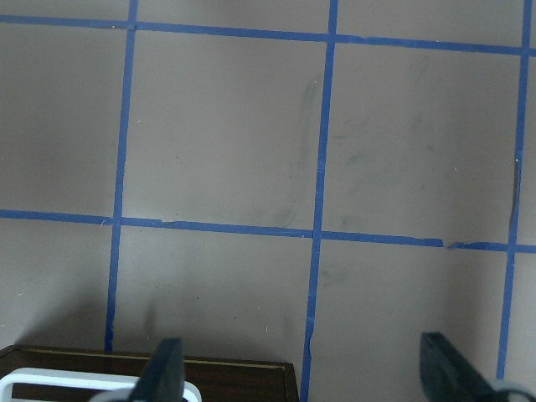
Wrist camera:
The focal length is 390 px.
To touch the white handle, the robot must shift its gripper 21.2cm to the left, 9.7cm down and 14.4cm forward.
